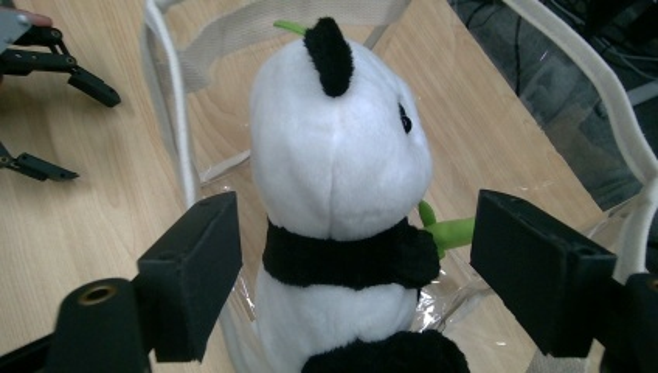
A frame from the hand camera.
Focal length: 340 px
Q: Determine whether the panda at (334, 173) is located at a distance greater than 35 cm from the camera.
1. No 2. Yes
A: 1.
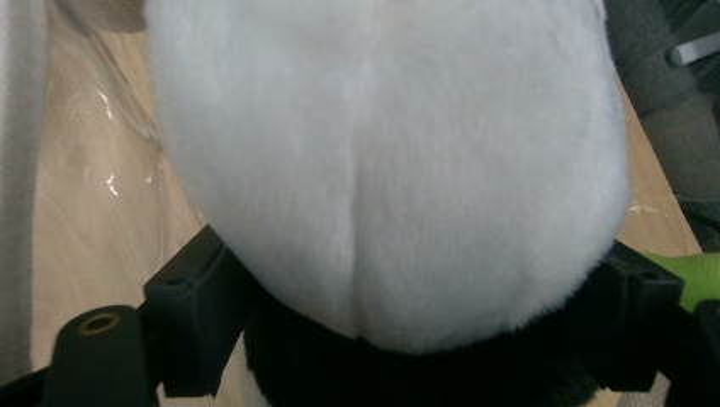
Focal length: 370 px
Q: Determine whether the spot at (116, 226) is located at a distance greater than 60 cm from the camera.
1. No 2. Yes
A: 1.
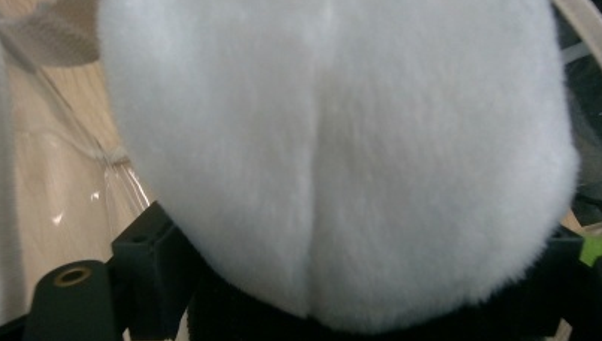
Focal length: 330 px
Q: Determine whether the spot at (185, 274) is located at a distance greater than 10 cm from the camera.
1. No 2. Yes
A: 1.
